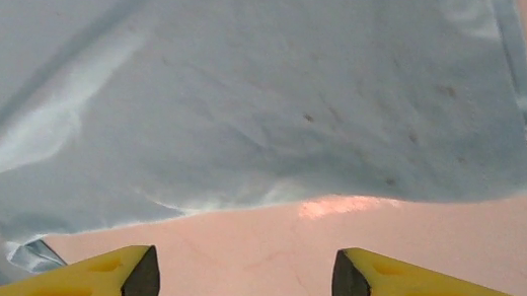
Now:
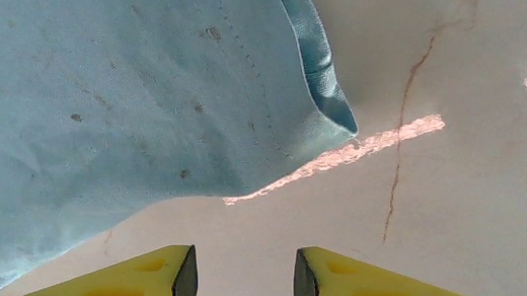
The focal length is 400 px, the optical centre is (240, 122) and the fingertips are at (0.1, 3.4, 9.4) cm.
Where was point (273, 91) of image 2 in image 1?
[488, 142]
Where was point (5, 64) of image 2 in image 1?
[270, 69]
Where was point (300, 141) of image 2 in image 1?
[503, 182]
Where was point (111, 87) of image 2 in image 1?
[348, 106]
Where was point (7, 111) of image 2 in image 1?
[253, 98]
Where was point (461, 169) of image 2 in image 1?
out of view
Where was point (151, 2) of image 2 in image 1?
[409, 60]
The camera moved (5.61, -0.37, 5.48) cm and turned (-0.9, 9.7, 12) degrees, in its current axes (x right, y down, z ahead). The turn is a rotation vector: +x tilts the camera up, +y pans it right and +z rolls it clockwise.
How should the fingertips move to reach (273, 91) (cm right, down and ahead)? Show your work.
Same point in image 1: (488, 142)
Lens distortion: small
Without the rotation = (488, 142) rotated by (0.9, -9.7, -12) degrees = (401, 93)
Shift in x = 401 - 273 = 128 px
Pixels from centre = 401 - 240 = 161 px
Depth = (focal length × move right - pixels from centre × move ahead) / shift = (400 × 5.61 - 161 × 5.48) / 128 = (2244 - 882.28) / 128 = 1361.72 / 128 = 10.6 cm
Right of the camera = (x - centre x) × depth / focal length = (273 - 240) × 10.6 / 400 = 0.9 cm
Down from the camera = (y - centre y) × depth / focal length = (91 - 122) × 10.6 / 400 = -0.8 cm
From the fingertips = (right, down, depth) - fingertips = (0.9, -0.8, 10.6) - (0.1, 3.4, 9.4) = (0.8, -4.2, 1.2) cm
Between the fingers? no
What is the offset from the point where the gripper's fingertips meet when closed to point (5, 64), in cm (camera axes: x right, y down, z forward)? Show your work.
Same point in image 1: (270, 69)
Lens distortion: small
Without the rotation = (270, 69) rotated by (0.9, -9.7, -12) degrees = (190, 64)
Shift in x = 190 - 5 = 185 px
Pixels from centre = 190 - 240 = -50 px
Depth = (focal length × move right - pixels from centre × move ahead) / shift = (400 × 5.61 - (-50) × 5.48) / 185 = (2244 - (-274)) / 185 = 2518 / 185 = 13.6 cm
Right of the camera = (x - centre x) × depth / focal length = (5 - 240) × 13.6 / 400 = -8.0 cm
Down from the camera = (y - centre y) × depth / focal length = (64 - 122) × 13.6 / 400 = -2.0 cm
From the fingertips = (right, down, depth) - fingertips = (-8.0, -2.0, 13.6) - (0.1, 3.4, 9.4) = (-8.1, -5.4, 4.2) cm
Between the fingers? no
